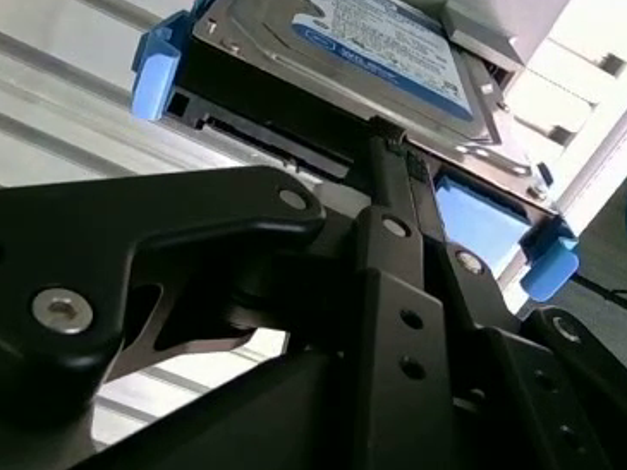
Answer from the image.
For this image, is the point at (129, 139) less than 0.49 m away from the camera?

Yes

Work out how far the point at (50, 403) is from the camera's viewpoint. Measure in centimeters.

7.1 cm

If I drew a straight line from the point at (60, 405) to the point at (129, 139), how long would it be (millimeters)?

283 mm

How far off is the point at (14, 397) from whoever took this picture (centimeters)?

7.0 cm

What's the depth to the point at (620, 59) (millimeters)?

304 mm

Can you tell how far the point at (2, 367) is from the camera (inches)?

2.7 in

